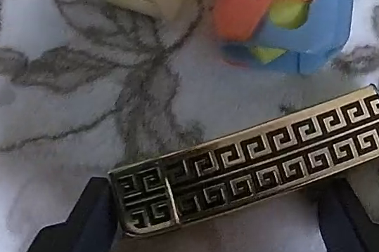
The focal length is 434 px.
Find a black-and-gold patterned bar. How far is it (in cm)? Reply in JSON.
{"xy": [257, 160], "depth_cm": 11.5}
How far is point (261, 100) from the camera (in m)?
0.133
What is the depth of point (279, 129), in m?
0.118
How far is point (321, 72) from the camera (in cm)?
13.5
